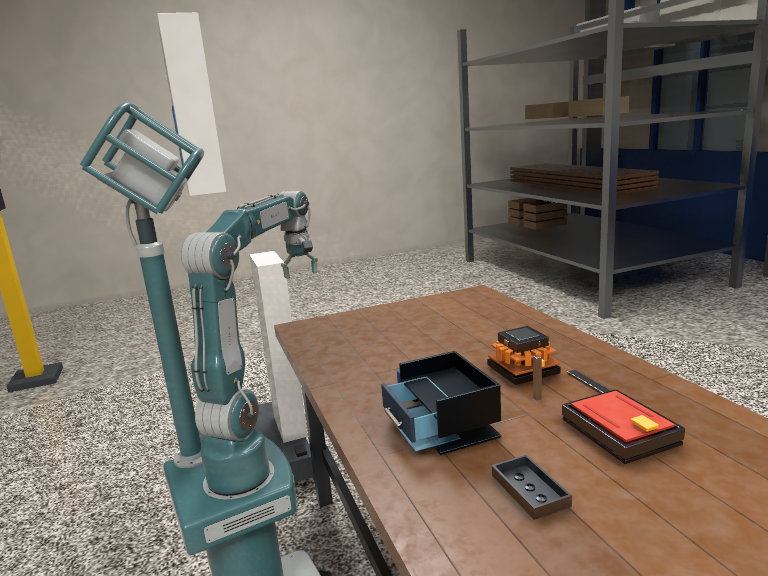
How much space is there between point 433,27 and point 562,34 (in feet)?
5.99

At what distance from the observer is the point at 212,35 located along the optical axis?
18.929 feet

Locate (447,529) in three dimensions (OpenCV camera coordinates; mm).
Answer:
(125, 477, 1098)

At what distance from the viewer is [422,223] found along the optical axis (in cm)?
712.0

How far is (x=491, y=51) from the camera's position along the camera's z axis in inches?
270.63

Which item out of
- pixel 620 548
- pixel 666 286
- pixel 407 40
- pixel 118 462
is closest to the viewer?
pixel 620 548

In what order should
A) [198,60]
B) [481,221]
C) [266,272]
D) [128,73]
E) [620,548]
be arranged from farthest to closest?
[481,221], [128,73], [266,272], [198,60], [620,548]

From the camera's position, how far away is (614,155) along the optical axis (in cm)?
401.7

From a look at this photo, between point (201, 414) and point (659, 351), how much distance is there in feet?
11.03

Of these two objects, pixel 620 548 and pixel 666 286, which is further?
pixel 666 286

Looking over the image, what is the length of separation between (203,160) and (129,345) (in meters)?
3.02

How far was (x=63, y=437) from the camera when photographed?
325.1 centimetres

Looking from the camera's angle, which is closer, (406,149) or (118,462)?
(118,462)

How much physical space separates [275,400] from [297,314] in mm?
2363

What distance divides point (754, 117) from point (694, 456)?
165.96 inches

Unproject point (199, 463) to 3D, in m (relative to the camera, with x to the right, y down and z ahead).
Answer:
(-0.461, 0.438, 1.389)

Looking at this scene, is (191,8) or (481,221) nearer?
(191,8)

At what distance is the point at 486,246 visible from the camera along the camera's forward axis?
23.107 ft

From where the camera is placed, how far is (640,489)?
116.6 cm

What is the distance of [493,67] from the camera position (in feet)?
22.75

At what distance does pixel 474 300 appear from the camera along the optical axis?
2430 mm

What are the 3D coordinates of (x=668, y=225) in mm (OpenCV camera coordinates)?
(3321, -730, 6488)

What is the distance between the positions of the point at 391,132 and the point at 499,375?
5.41 meters
